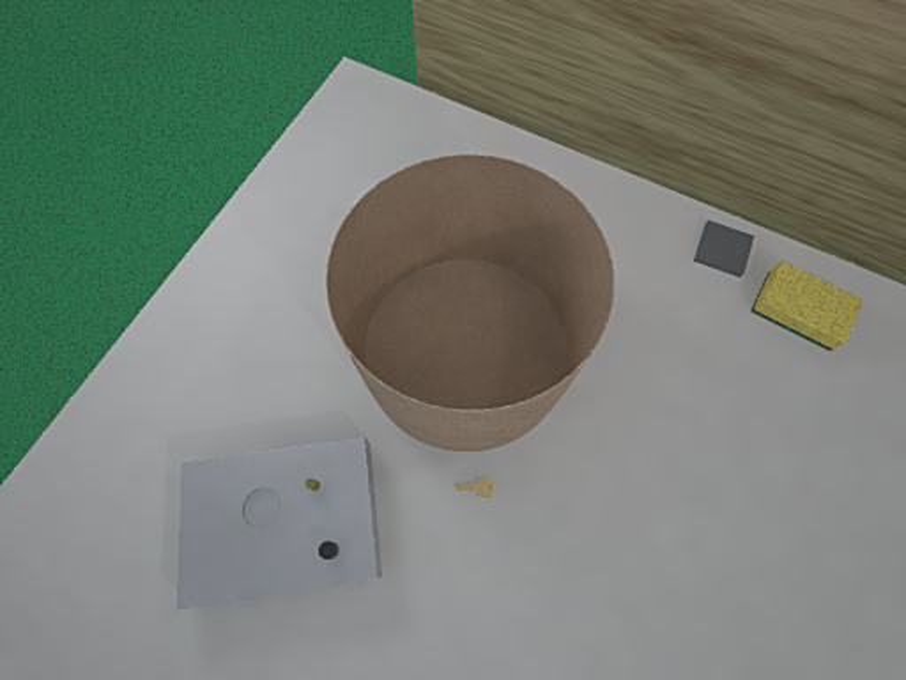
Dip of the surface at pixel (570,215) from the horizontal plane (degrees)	90°
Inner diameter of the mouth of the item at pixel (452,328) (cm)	22.8 centimeters
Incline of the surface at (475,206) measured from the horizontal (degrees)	89°
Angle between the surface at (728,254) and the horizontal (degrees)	0°
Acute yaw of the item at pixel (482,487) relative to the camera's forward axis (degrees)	85°
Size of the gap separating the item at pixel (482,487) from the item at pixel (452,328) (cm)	2.8 centimeters
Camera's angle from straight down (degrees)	21°
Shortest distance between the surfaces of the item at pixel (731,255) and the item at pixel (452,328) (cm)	17.8 centimeters
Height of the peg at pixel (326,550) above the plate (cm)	1.6 centimeters
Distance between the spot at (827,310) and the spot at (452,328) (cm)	40.4 centimeters
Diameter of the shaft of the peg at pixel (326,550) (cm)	1.5 centimeters
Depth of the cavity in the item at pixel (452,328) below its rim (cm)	17.6 centimeters
